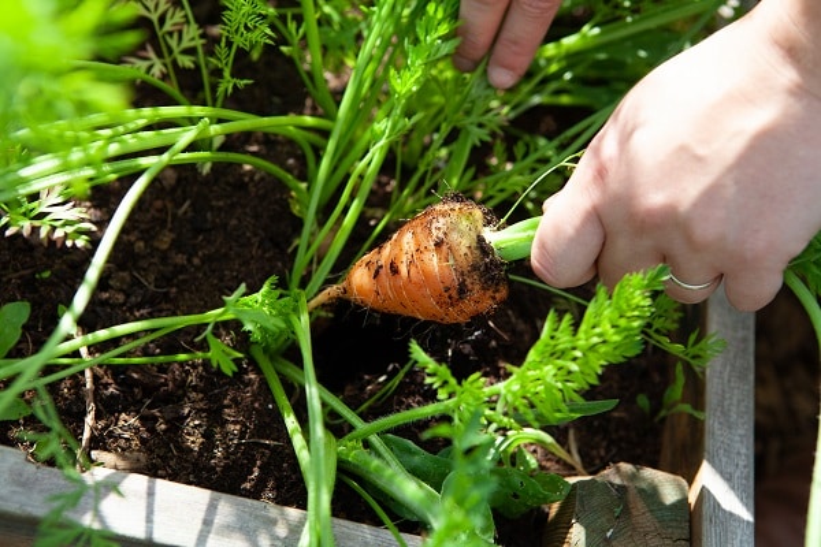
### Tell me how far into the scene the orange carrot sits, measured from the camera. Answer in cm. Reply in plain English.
The range from the camera to the orange carrot is 62 cm.

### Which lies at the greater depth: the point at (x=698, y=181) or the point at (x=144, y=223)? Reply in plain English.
For the point at (x=698, y=181) versus the point at (x=144, y=223), the deeper object is the point at (x=144, y=223).

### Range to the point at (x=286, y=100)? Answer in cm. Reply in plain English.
The point at (x=286, y=100) appears at a camera distance of 74 cm.

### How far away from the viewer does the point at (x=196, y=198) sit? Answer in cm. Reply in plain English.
Looking through the camera, the point at (x=196, y=198) is about 69 cm away.

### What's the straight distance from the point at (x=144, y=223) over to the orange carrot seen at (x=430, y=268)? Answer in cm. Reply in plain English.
The direct distance between the point at (x=144, y=223) and the orange carrot seen at (x=430, y=268) works out to 15 cm.

